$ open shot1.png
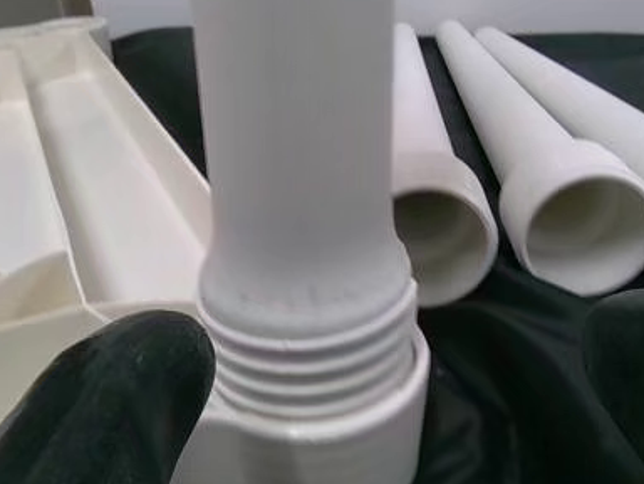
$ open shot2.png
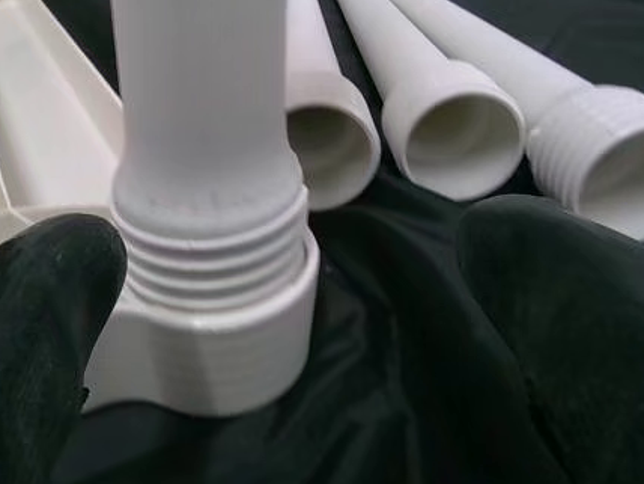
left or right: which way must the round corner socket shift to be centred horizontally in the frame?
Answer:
left
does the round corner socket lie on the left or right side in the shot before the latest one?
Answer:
right
